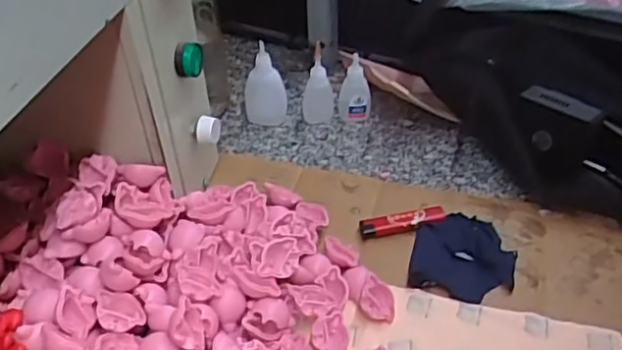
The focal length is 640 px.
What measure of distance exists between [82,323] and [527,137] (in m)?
0.414

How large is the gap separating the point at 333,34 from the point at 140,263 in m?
0.373

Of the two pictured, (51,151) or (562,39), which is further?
(562,39)

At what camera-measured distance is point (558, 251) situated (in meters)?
0.538

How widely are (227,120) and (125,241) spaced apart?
25.8 cm

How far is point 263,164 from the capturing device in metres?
0.639

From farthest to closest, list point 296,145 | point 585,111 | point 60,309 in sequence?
point 296,145, point 585,111, point 60,309

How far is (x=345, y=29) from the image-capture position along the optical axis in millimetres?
734

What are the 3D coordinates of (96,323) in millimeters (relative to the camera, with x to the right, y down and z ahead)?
(-145, 101, 433)

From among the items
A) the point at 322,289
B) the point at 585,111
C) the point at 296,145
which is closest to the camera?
the point at 322,289

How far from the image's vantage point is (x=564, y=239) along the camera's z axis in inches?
21.55

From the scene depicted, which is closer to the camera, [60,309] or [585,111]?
[60,309]

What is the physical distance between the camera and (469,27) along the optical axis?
2.044ft

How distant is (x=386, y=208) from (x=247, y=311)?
17.4 cm

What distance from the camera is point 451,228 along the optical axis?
21.32 inches

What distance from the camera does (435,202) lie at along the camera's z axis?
1.911 ft

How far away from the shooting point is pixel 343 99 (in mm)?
679

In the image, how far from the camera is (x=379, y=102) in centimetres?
70.5

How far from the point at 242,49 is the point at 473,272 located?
43.0cm

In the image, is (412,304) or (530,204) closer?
(412,304)

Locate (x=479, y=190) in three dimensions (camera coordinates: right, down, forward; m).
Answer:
(0.159, 0.014, 0.604)

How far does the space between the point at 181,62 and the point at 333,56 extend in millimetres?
289

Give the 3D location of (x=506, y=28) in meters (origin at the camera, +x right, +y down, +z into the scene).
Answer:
(0.187, -0.140, 0.611)
